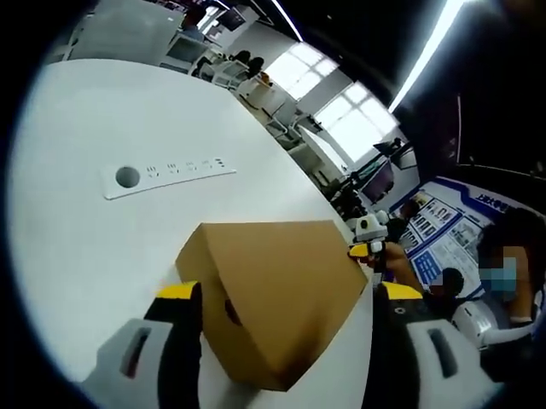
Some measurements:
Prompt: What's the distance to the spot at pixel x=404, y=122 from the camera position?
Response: Approximately 333 centimeters.

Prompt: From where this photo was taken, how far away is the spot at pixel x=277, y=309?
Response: I'd say 14 centimeters.

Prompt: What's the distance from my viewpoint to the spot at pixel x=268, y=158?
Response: That's 58 centimeters.

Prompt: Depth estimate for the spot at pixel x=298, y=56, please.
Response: Maybe 366 centimeters.

